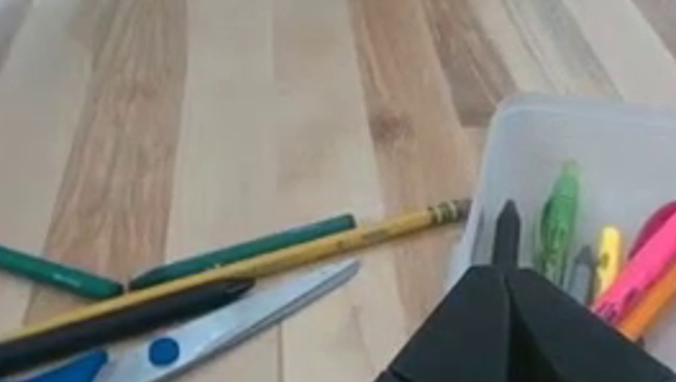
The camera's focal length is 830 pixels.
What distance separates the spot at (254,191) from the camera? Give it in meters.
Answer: Looks like 0.360 m.
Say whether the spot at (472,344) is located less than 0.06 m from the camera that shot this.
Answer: No
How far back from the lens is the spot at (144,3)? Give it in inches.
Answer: About 19.1 in.
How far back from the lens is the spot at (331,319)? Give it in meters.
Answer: About 0.305 m.
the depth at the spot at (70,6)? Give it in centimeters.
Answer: About 48.1 cm.
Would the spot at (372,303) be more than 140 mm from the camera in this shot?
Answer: Yes
